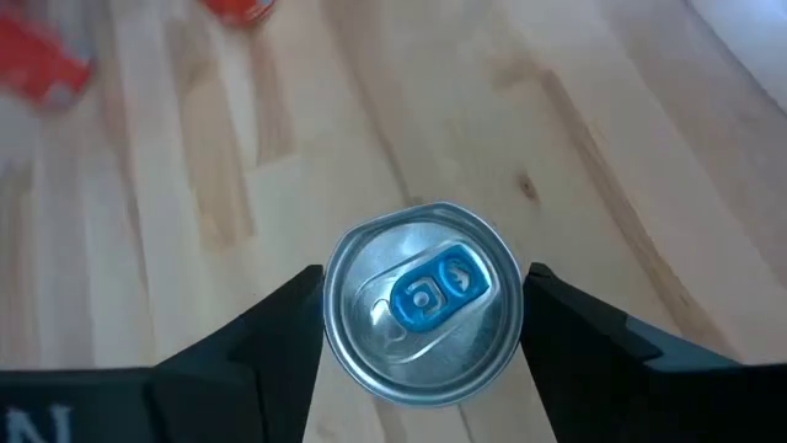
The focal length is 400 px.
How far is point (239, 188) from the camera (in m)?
0.271
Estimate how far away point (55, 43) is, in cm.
30.2
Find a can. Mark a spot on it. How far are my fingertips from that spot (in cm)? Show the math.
Where the fingertips would meet: pixel (429, 288), depth ≈ 10.9 cm
Can: pixel (424, 302), depth ≈ 9.7 cm
Forward = object depth − fingertip depth = 9.7 − 10.9 = -1.2 cm
Right of the fingertips ≈ -0.2 cm
Down from the fingertips ≈ 0.1 cm
Total distance = √(forward² + right² + down²) = √((-1.2)² + (-0.2)² + 0.1²) = 1.2 cm
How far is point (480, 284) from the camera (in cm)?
9.7
